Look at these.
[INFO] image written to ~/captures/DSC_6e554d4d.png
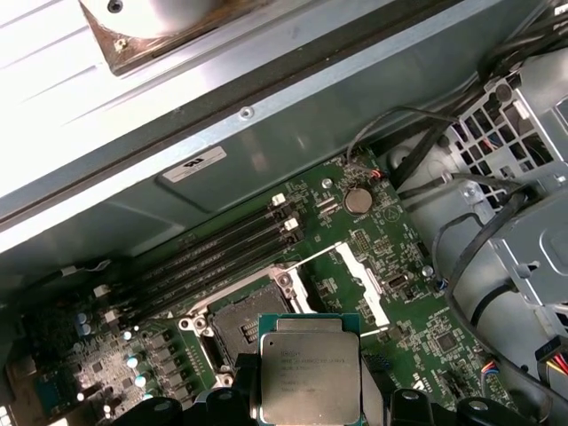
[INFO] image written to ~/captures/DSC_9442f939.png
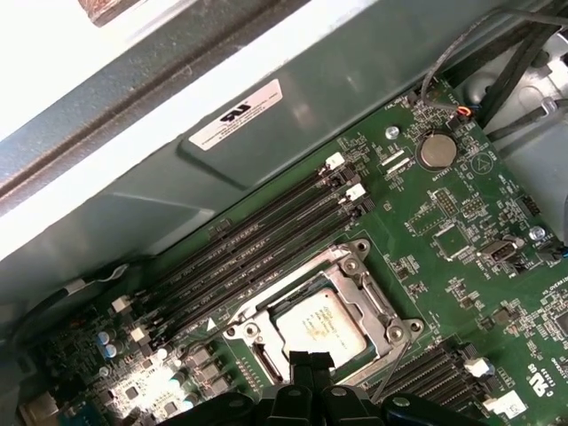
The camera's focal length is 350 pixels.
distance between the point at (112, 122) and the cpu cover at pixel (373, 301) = 17.1 centimeters
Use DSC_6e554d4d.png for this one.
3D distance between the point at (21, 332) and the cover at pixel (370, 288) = 24.4 centimeters
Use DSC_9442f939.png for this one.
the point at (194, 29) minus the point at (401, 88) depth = -14.0 centimeters
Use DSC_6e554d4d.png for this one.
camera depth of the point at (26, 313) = 26.6 centimeters
